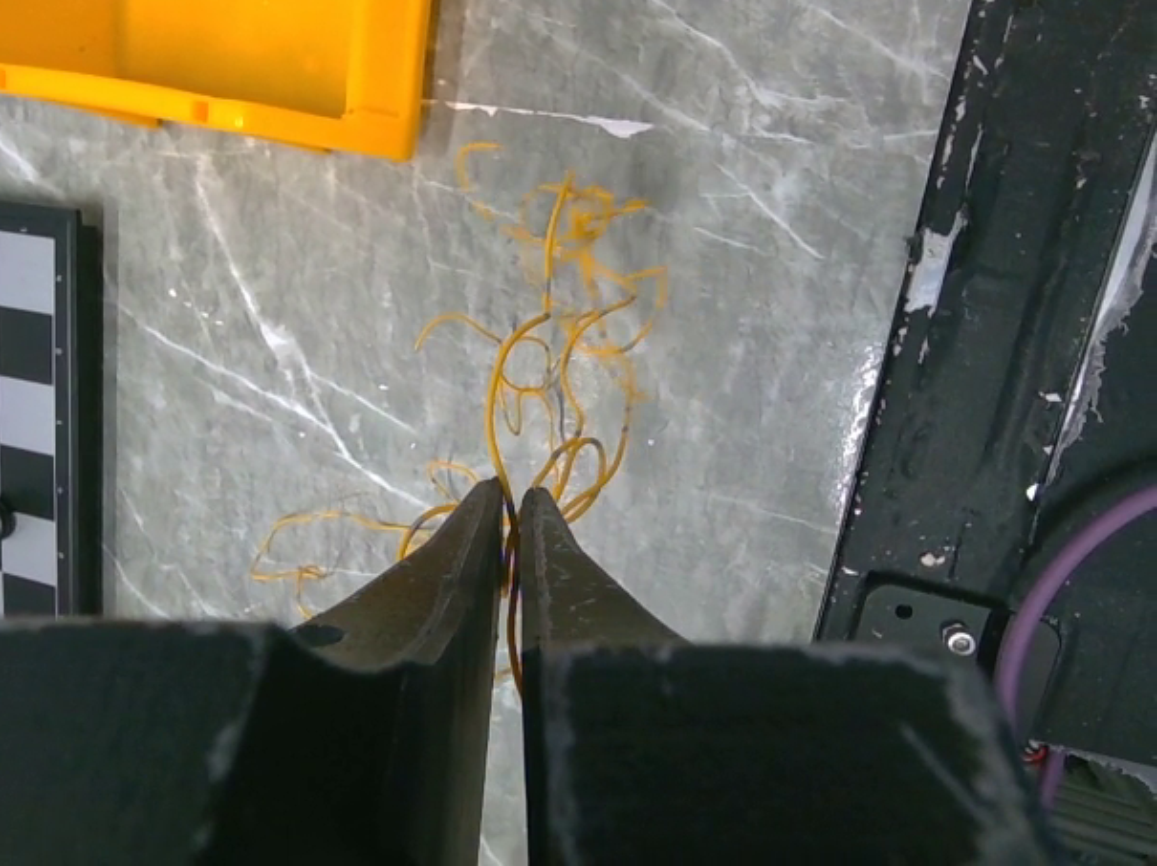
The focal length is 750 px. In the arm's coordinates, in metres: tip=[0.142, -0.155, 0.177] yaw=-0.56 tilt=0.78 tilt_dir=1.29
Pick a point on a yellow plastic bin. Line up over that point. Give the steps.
Yellow plastic bin: at (287, 44)
Spot straight below the gripper: (641, 400)
Gap right in the image ≈ -0.158 m
Gap up in the image ≈ 0.151 m
Image right, in the arm's axes = (cos(yaw), sin(yaw)) = (cos(-0.56), sin(-0.56)) = (0.847, -0.531)
Image up, in the arm's axes = (-sin(yaw), cos(yaw)) = (0.531, 0.847)
Move = gap right × image right + gap up × image up = -0.158 × (0.847, -0.531) + 0.151 × (0.531, 0.847) = (-0.054, 0.212) m
Target = tip + move = (0.142, -0.155) + (-0.054, 0.212) = (0.088, 0.057) m
Length of the move = √((-0.054)² + 0.212²) = 0.219 m
Lined up before moving (within 0.02 m)? 0.219 ≥ 0.02, so no
